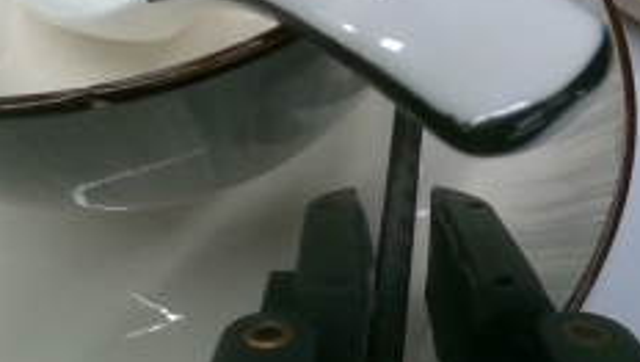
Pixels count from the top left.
Next: depth of the surface at 566,272 minus depth of the surface at 539,324. (Unit: centimetres) Roughly is fine. Reply in plain English.
The range offset of the surface at 566,272 beyond the surface at 539,324 is 3 cm.
Range to the white spoon @ 360,1 in centimetres? Roughly is fine. Reply in plain English.
From the lens, the white spoon @ 360,1 is about 6 cm away.
Depth difference? the surface at 588,128 vs. the surface at 155,181. (Unit: centimetres) Roughly is fine. Reply in plain English.
The surface at 588,128 is more remote from the camera than the surface at 155,181 by 4 cm.
What is the distance between the surface at 566,272 and the white spoon @ 360,1, measured point to point in centimetres? Roughly is fine. Reply in plain English.
The direct distance between the surface at 566,272 and the white spoon @ 360,1 works out to 7 cm.
In the actual world, the surface at 539,324 is how far from the surface at 508,29 in centimetres? Roughly is fine. Reply in plain English.
The distance from the surface at 539,324 to the surface at 508,29 is 4 cm.
How far from the camera would you say the surface at 583,150 is in centimetres? Roughly is fine. Reply in plain English.
Along the camera's viewing axis, the surface at 583,150 is 12 cm out.
